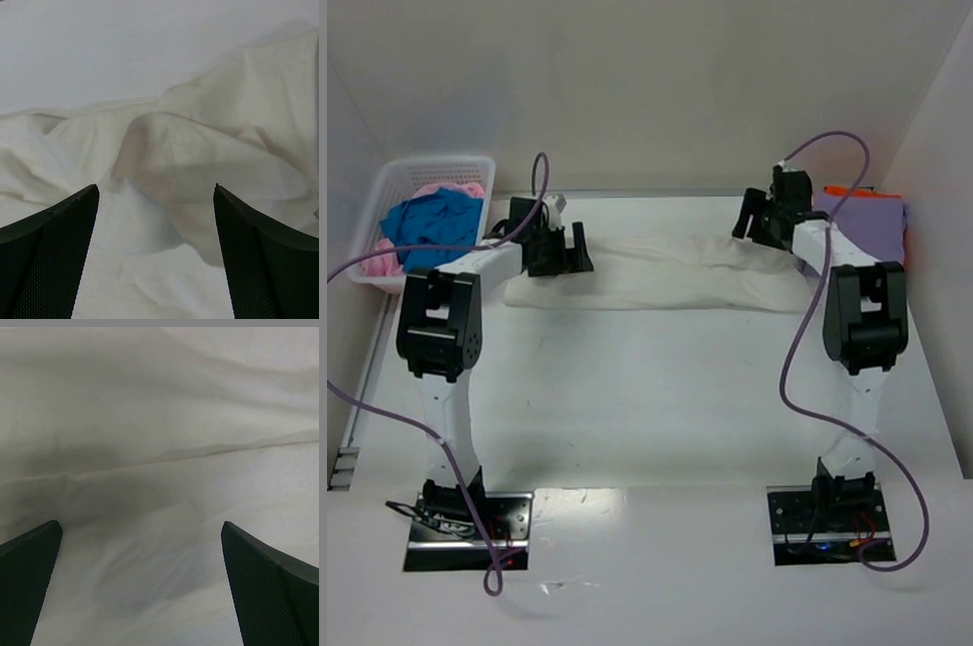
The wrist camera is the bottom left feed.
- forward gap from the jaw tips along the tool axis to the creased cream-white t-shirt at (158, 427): 5 cm.
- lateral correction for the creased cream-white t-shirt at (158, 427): Right 1 cm.
